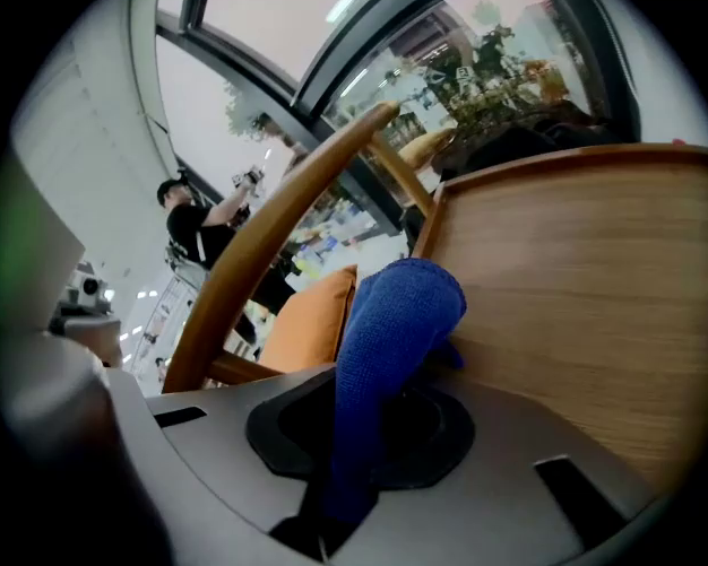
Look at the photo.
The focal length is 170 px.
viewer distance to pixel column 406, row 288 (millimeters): 70
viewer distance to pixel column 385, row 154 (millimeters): 146
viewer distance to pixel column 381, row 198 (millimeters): 672
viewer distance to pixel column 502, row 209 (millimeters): 116
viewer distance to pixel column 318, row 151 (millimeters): 109
